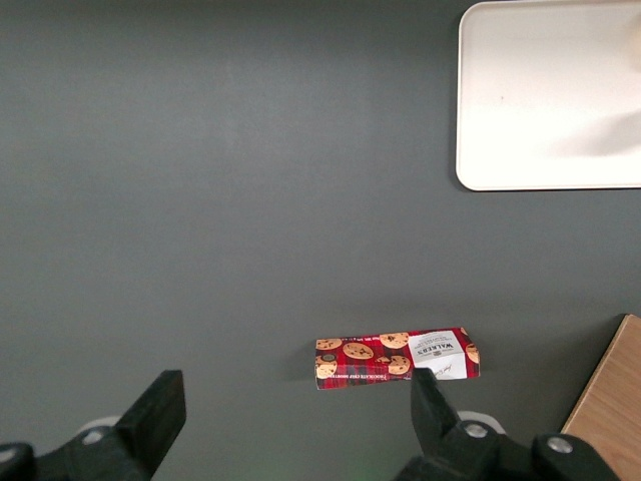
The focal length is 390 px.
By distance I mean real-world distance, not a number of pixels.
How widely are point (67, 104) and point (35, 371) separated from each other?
45.6cm

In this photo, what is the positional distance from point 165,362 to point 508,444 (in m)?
0.66

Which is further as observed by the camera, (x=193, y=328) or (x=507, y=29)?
(x=193, y=328)

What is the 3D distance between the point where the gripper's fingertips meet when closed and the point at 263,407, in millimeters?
554

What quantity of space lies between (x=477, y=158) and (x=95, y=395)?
2.454 ft

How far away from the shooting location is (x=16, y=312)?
658 mm

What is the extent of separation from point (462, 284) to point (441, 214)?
0.380 feet

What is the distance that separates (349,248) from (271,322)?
0.18 meters

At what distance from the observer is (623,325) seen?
0.60 m

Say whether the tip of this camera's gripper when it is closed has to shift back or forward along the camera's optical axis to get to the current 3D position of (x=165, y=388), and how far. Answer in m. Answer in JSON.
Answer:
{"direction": "back", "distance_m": 0.032}

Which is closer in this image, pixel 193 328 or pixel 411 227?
pixel 411 227

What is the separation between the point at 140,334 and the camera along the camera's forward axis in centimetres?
65.4

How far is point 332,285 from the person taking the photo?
2.054ft

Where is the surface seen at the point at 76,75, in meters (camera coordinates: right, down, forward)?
(-0.380, -0.262, 0.594)

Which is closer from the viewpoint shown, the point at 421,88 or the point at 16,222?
the point at 421,88

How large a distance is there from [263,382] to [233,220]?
276 mm

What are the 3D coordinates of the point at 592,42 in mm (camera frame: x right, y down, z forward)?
(389, -293, 559)

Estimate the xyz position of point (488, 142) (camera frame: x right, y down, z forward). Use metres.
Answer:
(0.248, -0.155, 0.582)

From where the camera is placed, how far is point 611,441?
53.2 centimetres

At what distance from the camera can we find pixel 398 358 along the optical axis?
573mm

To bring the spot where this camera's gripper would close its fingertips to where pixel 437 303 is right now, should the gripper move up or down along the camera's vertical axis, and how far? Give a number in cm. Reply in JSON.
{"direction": "down", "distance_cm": 4.0}

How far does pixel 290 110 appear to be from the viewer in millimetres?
590

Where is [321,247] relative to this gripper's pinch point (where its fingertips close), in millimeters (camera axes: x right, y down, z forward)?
(8, -50, 455)

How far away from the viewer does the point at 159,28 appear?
1.903ft

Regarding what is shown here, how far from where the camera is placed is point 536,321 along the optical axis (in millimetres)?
618
